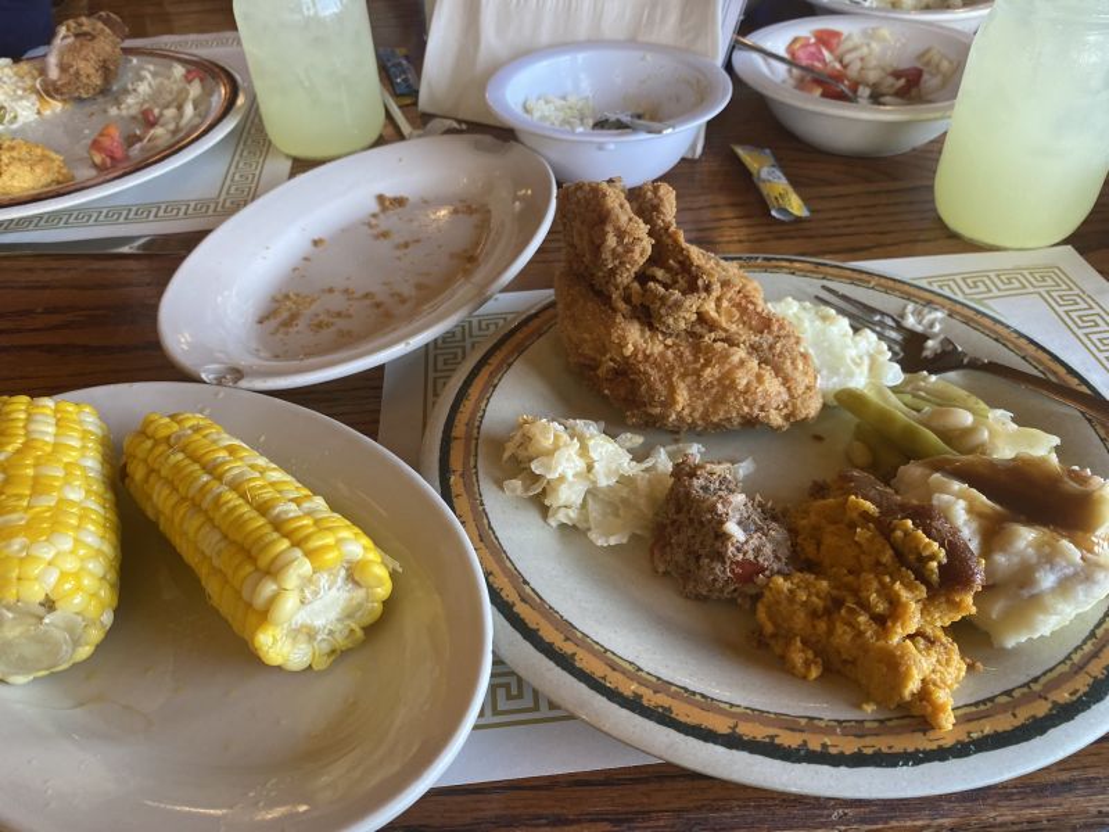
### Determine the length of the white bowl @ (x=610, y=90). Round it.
roughly 13 centimetres

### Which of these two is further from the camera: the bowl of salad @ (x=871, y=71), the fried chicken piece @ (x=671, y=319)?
the bowl of salad

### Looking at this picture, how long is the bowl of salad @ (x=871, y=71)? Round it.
roughly 13 centimetres

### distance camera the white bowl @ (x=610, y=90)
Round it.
roughly 53 centimetres

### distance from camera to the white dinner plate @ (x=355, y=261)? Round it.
roughly 45 centimetres

